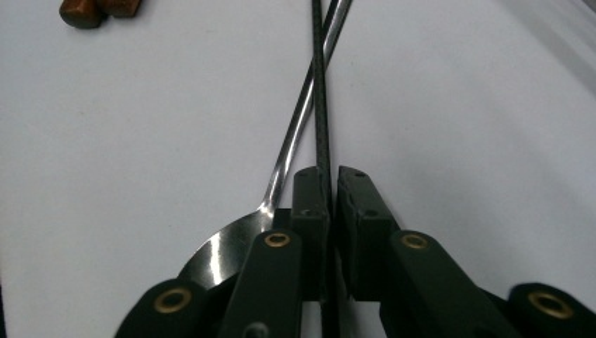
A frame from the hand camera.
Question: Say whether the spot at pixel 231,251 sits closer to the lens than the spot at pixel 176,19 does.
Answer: Yes

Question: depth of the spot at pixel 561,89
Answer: 11.8 cm

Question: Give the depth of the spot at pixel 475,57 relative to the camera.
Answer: 12.7 cm

